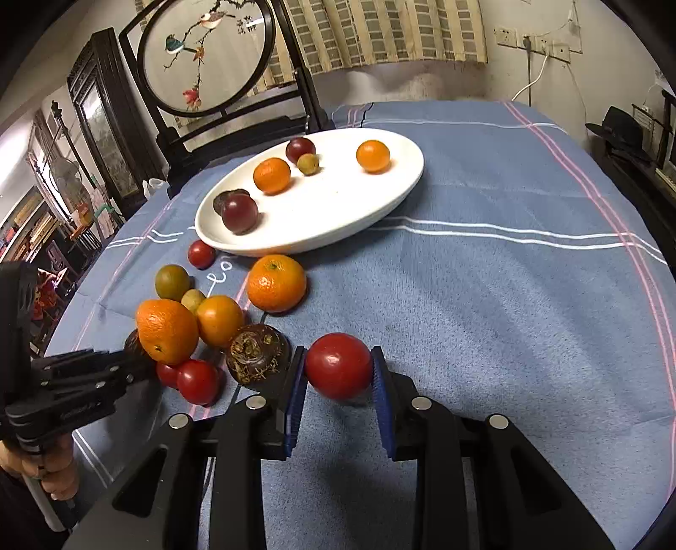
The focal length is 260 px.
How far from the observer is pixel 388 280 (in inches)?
7.05

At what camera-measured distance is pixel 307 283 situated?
0.196 metres

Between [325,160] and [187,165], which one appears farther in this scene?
[187,165]

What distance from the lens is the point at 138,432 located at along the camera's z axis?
138mm

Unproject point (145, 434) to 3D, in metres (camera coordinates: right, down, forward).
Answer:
(-0.151, 0.114, 0.137)

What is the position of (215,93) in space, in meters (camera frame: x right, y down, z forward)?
(-0.229, -0.358, 0.341)

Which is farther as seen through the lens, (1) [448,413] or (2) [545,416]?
(2) [545,416]

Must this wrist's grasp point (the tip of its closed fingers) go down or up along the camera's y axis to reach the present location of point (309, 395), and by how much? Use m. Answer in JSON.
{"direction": "down", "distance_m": 0.025}

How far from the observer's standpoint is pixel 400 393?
8.3 cm

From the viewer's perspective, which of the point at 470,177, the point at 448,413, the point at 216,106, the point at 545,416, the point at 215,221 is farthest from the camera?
the point at 216,106

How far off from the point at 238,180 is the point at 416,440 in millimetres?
359

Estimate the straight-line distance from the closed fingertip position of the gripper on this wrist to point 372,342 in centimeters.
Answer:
3.1

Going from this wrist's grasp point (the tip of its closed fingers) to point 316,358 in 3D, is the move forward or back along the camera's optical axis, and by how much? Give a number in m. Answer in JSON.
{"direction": "back", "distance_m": 0.023}

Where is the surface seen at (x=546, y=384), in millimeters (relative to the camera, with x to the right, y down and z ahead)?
(115, 54, 103)

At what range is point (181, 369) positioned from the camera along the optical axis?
0.139 metres

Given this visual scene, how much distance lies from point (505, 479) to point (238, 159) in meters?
0.567

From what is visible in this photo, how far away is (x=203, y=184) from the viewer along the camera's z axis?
41.8 cm

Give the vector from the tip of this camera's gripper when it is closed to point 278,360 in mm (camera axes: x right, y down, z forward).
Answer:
(-37, 6, 17)

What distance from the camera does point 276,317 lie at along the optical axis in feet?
0.597

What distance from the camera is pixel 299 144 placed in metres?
0.306

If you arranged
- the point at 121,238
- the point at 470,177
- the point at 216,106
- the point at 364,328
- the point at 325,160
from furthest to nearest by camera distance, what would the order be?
1. the point at 121,238
2. the point at 216,106
3. the point at 325,160
4. the point at 470,177
5. the point at 364,328

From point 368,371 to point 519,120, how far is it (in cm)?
52.0

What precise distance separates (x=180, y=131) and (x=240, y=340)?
1589 millimetres

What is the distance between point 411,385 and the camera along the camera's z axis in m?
0.087

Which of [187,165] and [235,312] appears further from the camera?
[187,165]

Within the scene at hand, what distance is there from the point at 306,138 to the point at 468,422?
35.9cm

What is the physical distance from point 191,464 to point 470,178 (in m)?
0.312
